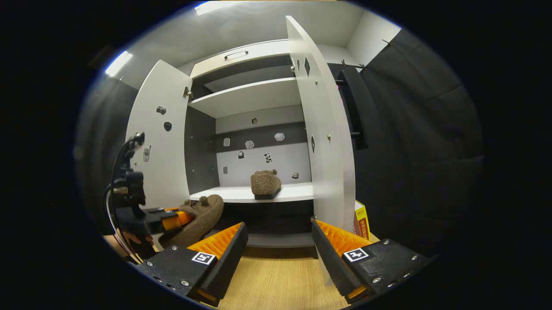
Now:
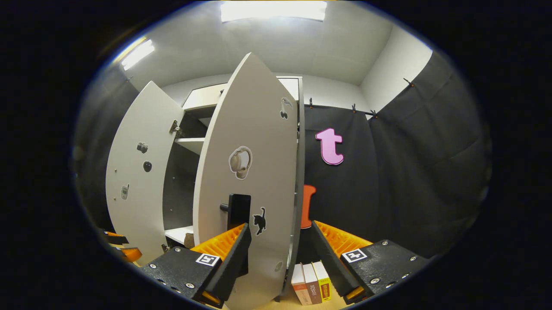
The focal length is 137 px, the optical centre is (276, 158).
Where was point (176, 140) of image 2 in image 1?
[189, 103]
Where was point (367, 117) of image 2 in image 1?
[358, 70]
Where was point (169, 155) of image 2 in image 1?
[186, 115]
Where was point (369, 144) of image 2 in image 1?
[364, 91]
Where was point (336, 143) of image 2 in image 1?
hidden
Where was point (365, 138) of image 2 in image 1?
[359, 87]
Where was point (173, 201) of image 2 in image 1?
[194, 161]
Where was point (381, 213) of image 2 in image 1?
[390, 152]
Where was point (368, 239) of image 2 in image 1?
[385, 179]
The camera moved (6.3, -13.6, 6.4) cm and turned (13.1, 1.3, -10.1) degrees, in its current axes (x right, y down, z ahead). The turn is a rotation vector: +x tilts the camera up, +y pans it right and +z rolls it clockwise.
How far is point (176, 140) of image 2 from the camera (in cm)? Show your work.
Same point in image 1: (189, 103)
Lens distortion: too large to triangulate
Estimated depth ≈ 43.5 cm
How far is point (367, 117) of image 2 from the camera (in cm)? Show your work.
Same point in image 1: (358, 70)
Lens distortion: too large to triangulate
Estimated depth ≈ 84.0 cm
